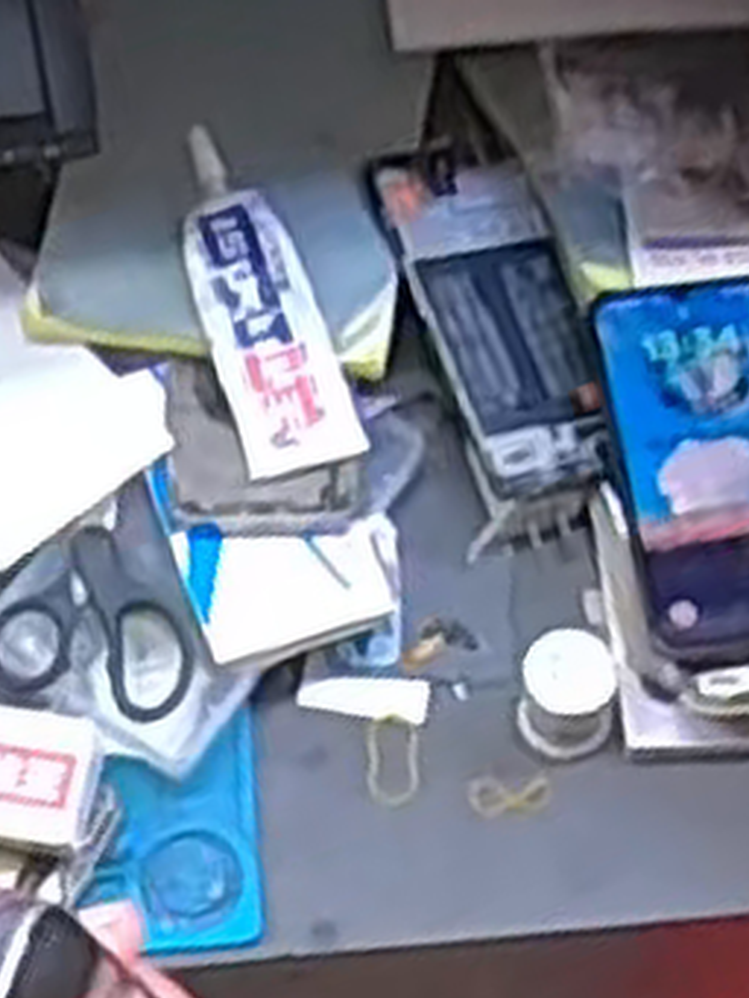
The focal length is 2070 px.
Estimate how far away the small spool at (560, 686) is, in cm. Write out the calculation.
Endpoints: (566, 627), (566, 762)
Real span ≈ 5.1 cm
Apparent span = 762 − 627 = 135 px
Distance from the camera = focal length × real span / apparent span = 2070 × 5.1 / 135 = 78.2 cm
